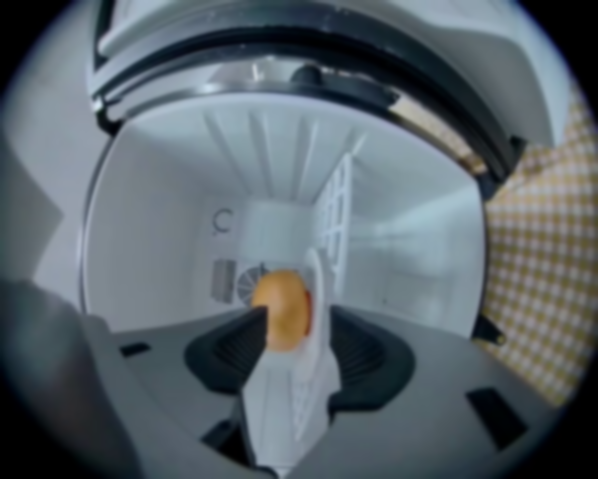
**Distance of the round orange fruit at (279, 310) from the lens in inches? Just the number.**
5.0

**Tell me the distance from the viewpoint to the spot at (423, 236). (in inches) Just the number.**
7.3

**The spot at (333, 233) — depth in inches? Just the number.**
5.3

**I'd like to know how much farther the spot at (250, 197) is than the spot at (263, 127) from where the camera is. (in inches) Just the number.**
6.4

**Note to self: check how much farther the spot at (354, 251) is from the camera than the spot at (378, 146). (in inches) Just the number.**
7.0

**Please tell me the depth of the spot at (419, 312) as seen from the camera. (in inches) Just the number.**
6.6

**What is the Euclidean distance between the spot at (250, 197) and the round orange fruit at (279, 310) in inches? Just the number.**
8.5

